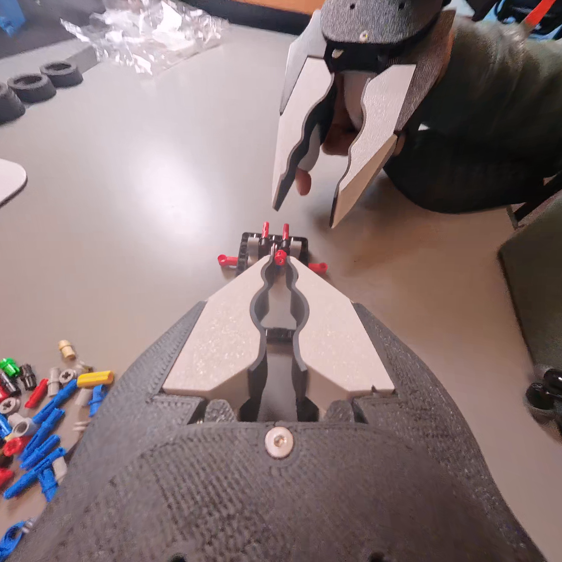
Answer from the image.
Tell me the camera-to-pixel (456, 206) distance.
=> Roughly 0.242 meters from the viewpoint.
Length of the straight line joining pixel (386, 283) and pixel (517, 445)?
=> Around 0.125 meters.
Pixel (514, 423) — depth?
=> Depth: 0.150 meters.
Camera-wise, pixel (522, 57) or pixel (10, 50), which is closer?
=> It looks like pixel (522, 57) is nearer.
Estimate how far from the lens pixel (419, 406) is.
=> Close to 0.061 meters.
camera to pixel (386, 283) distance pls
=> 0.197 meters.
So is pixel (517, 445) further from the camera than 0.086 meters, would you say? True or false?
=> True.
